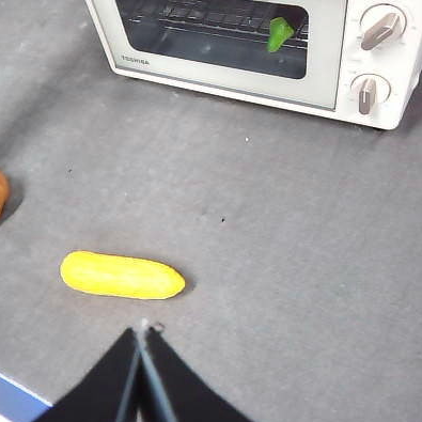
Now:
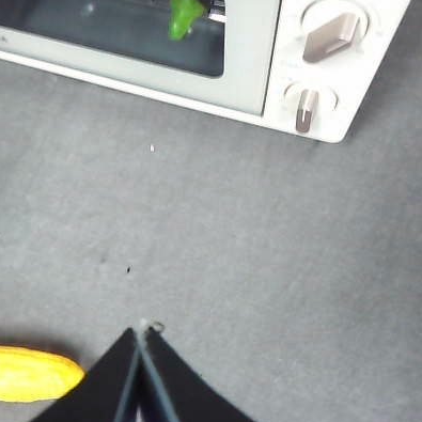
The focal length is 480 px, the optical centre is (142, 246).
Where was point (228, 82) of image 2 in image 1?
[309, 81]
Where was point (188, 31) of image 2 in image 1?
[281, 48]
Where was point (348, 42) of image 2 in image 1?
[391, 29]
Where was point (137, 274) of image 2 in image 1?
[229, 222]
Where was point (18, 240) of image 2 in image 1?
[141, 198]
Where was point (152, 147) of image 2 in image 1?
[246, 139]
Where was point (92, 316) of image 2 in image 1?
[192, 250]
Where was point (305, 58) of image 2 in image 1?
[362, 46]
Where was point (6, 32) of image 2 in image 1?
[150, 57]
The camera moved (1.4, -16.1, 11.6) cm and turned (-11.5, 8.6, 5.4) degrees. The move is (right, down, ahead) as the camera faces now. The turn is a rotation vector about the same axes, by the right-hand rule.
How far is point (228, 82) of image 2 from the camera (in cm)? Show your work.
Match in image 1: (309, 81)
Lens distortion: small
Corrected for the turn = (309, 81) rotated by (11.5, -8.6, -5.4) degrees = (222, -40)
Shift in y = -40 - 82 = -122 px
Pixels from centre = -40 - 246 = -286 px
Depth = (focal length · move down - pixels from centre · move ahead) / shift = (480 · (-16.1) - (-286) · 11.6) / (-122) = (-7728 - (-3317.6)) / (-122) = -4410.4 / (-122) = 36.2 cm
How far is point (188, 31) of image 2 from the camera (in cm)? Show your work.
Match in image 1: (281, 48)
Lens distortion: small
Corrected for the turn = (281, 48) rotated by (11.5, -8.6, -5.4) degrees = (191, -79)
Shift in y = -79 - 31 = -110 px
Pixels from centre = -79 - 246 = -325 px
Depth = (focal length · move down - pixels from centre · move ahead) / shift = (480 · (-16.1) - (-325) · 11.6) / (-110) = (-7728 - (-3770)) / (-110) = -3958 / (-110) = 36.0 cm
